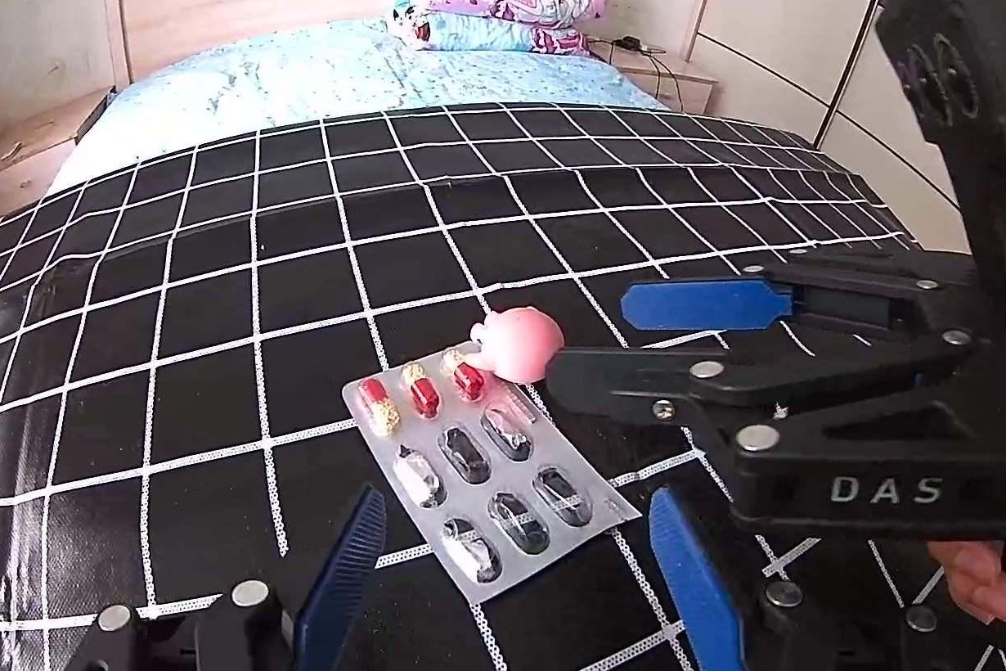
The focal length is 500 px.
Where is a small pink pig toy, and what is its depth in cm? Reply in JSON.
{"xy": [518, 345], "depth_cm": 17.0}
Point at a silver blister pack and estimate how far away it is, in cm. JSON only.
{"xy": [490, 472], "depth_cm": 15.5}
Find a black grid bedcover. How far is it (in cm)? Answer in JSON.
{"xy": [177, 381], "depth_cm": 16.1}
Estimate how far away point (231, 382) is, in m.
0.165
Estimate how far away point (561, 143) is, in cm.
33.4
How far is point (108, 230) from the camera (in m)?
0.216
